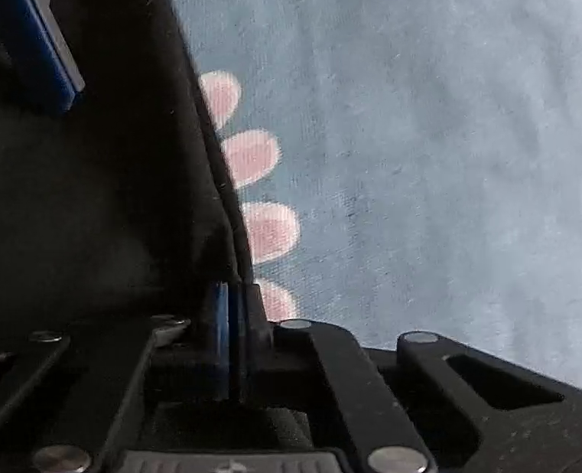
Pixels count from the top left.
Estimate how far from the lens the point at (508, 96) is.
Roughly 26.2 centimetres.
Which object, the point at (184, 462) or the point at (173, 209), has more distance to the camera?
The point at (173, 209).
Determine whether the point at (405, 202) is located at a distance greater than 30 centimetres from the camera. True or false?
False.
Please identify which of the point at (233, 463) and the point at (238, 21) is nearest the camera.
The point at (233, 463).
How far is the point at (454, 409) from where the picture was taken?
Roughly 7.5 centimetres.
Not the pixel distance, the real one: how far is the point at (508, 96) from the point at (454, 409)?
Roughly 22.5 centimetres.
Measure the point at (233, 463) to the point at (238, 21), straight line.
Roughly 17.8 centimetres.
